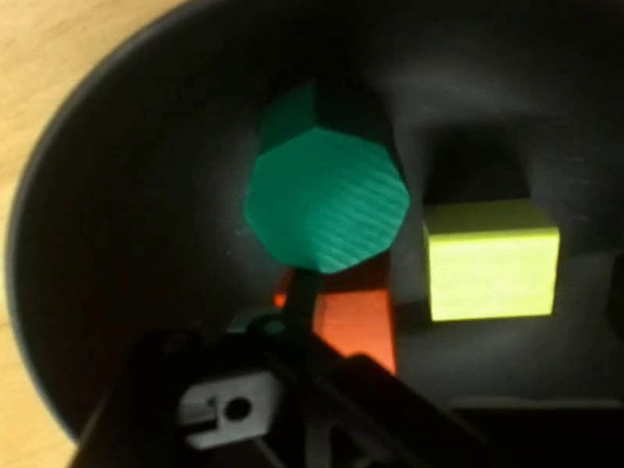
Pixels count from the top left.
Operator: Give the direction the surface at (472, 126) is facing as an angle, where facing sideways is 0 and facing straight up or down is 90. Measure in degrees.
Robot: 83
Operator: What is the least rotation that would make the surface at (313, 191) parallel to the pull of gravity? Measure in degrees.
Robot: 88
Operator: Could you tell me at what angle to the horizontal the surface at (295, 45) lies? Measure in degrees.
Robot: 52
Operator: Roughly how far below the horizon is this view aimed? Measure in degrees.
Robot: 56
